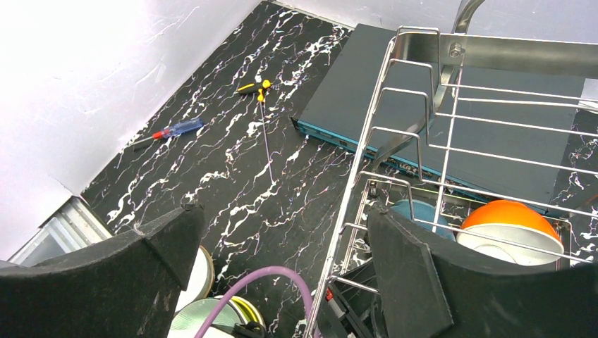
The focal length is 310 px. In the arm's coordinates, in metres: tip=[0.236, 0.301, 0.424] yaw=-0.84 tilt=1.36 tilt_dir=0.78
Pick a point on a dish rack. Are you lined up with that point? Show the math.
Dish rack: at (420, 47)
Where the gripper would land if it went straight down: (340, 280)
Gap right in the image ~ 0.094 m
Gap up in the image ~ 0.136 m
Image right, in the arm's axes = (cos(yaw), sin(yaw)) = (cos(-0.84), sin(-0.84)) = (0.667, -0.745)
Image up, in the arm's axes = (-sin(yaw), cos(yaw)) = (0.745, 0.667)
Move = gap right * image right + gap up * image up = 0.094 * (0.667, -0.745) + 0.136 * (0.745, 0.667) = (0.164, 0.021) m
Goal = tip + move = (0.236, 0.301) + (0.164, 0.021) = (0.400, 0.322) m
Distance to move = sqrt(0.164**2 + 0.021**2) = 0.165 m
Lined up (within 0.02 m)? 0.165 >= 0.02, so no
